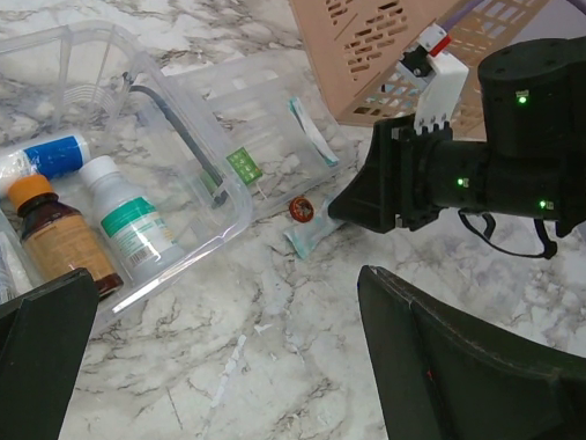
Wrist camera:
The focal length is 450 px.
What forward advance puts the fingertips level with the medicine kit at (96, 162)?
roughly 17.2 cm
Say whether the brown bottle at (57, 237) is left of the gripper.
yes
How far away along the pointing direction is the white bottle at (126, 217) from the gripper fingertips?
roughly 13.0 cm
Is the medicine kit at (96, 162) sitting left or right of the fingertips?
left
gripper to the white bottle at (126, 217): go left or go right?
left
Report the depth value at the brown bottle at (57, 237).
roughly 29.7 cm
